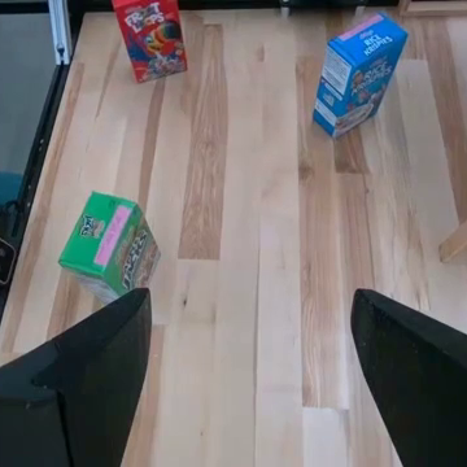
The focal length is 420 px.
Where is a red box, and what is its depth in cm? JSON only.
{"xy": [162, 56], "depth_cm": 55.6}
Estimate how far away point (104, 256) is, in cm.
34.6
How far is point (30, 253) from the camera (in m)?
0.484
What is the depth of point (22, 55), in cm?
187.0
